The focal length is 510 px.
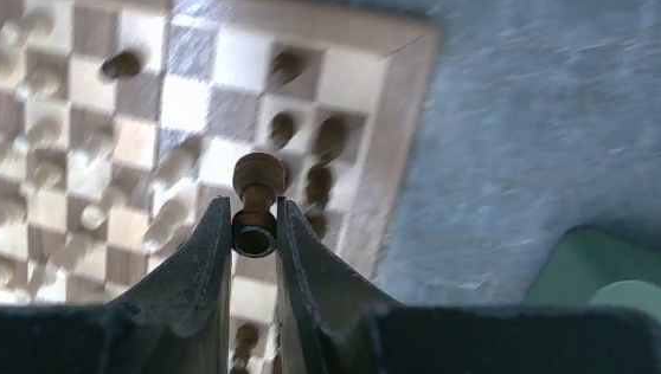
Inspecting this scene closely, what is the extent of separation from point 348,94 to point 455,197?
0.323ft

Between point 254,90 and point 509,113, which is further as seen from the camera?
point 509,113

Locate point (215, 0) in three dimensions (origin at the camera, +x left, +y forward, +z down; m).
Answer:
(0.061, 0.261, -0.099)

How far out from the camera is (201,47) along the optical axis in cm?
27.1

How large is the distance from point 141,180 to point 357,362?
29.3cm

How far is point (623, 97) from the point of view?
0.296 meters

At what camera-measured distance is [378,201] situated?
30.3cm

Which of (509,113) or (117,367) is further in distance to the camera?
(509,113)

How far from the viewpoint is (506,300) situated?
353 millimetres

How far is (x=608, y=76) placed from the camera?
292mm

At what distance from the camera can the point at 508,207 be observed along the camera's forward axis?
326 millimetres

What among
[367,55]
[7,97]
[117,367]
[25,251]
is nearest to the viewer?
[117,367]

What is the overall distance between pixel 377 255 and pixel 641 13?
0.190m

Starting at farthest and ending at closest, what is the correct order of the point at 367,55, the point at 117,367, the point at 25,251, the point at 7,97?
the point at 25,251 > the point at 7,97 > the point at 367,55 > the point at 117,367

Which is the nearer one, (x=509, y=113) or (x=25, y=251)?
(x=509, y=113)

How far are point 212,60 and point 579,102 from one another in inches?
8.05

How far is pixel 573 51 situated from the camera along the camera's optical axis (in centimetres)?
28.8

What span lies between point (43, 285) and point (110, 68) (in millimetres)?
183

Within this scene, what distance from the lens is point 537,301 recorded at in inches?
13.09

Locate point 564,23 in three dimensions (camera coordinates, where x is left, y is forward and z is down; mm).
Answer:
(-123, 282, -88)

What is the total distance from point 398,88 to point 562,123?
0.099 m

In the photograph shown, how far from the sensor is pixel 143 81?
0.920 ft

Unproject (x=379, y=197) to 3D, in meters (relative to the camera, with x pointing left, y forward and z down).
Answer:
(-0.027, 0.302, 0.005)
